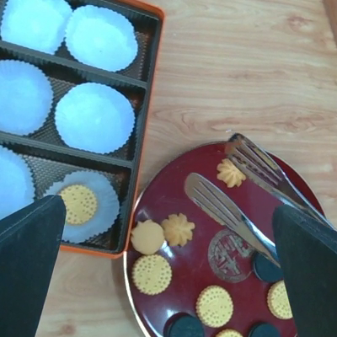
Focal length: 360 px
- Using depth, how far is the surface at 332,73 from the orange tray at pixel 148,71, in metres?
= 0.349
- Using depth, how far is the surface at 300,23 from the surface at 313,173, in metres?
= 0.264
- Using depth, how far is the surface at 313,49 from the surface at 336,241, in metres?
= 0.600
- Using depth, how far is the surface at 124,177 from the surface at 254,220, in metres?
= 0.195
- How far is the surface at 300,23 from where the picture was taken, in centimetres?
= 62.2
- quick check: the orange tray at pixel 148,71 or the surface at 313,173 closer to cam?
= orange tray at pixel 148,71
